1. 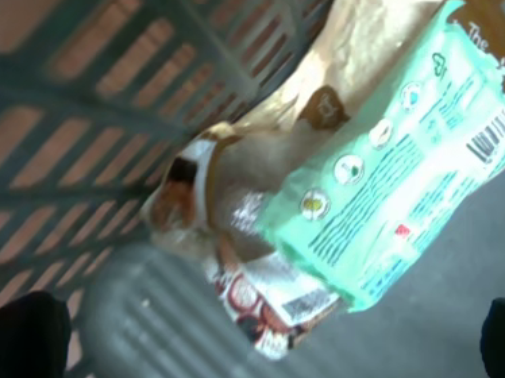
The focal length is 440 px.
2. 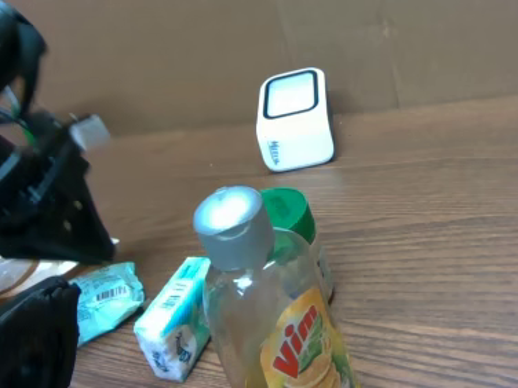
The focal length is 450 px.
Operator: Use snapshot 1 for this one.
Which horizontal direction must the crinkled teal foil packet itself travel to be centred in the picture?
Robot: Left
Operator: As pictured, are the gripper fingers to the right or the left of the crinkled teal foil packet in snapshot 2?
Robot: Right
